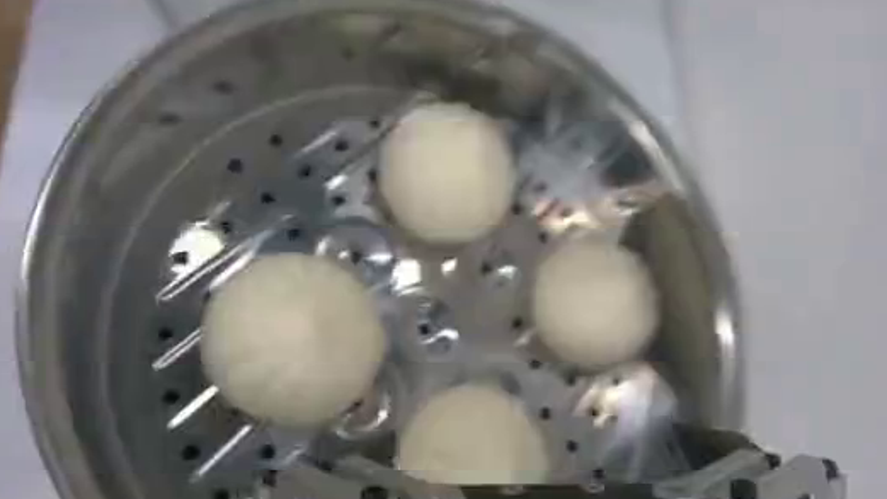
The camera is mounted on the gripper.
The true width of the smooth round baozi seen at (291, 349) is 7.0cm.
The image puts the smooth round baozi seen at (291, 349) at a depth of 21.6cm.
